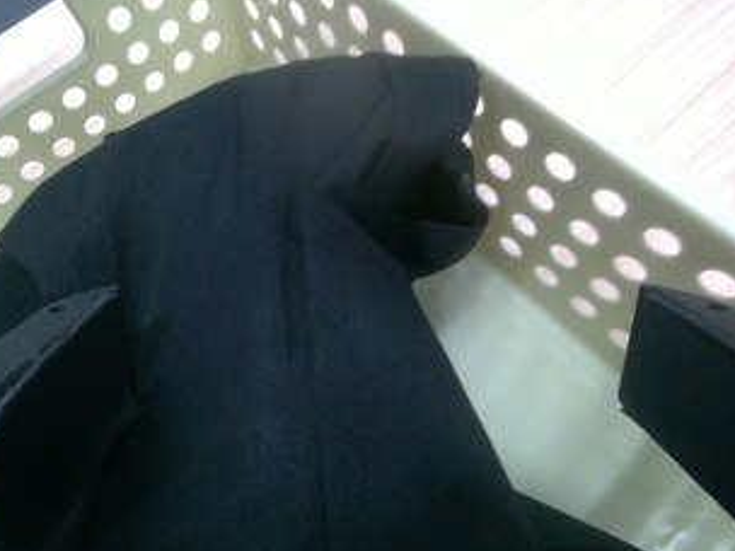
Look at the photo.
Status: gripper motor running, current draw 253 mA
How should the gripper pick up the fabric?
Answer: Pinch a raised fold and lift gently
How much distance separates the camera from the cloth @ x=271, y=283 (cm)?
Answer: 9.8 centimeters.
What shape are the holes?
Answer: Round to oval
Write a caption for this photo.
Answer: A dark piece of fabric lies in a pale plastic basket between two gripper fingers.
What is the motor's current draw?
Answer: The gripper motor is drawing 253 mA.
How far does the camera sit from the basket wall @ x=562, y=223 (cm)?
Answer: It's roughly 15.4 centimeters from the lens.
